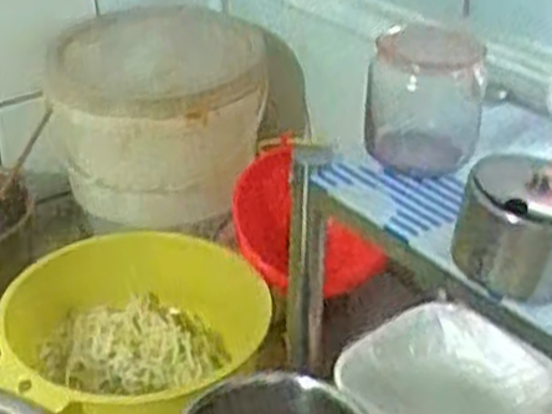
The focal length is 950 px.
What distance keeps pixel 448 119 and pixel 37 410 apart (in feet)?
1.409

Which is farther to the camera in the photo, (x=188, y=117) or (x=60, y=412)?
(x=188, y=117)

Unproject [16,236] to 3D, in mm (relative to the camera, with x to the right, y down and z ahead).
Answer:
(-286, 33, 1032)

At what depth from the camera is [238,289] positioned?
1.041m

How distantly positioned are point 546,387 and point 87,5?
84.8 centimetres

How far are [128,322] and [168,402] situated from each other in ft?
0.553

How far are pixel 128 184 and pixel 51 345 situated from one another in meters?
0.219

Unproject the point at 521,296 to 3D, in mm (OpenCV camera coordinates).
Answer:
(156, 57, 621)

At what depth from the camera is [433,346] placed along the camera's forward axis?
2.933ft

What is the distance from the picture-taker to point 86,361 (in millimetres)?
964

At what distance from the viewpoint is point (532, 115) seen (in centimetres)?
85.7

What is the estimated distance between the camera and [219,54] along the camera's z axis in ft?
3.502

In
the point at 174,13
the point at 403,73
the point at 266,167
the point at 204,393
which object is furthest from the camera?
the point at 174,13

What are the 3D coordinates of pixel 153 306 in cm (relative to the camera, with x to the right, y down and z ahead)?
(-13.7, 11.1, 105.5)

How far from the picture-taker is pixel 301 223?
81.2 centimetres

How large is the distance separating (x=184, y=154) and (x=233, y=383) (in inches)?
12.56

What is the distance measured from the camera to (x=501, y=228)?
0.618 m

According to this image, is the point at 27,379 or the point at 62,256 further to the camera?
the point at 62,256

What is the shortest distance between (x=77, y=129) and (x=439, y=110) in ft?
1.617

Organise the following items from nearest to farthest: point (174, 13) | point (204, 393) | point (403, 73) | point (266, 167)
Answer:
point (403, 73)
point (204, 393)
point (266, 167)
point (174, 13)

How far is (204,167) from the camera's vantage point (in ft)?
3.549

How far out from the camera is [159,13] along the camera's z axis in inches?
45.89

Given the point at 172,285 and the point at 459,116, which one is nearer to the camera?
the point at 459,116
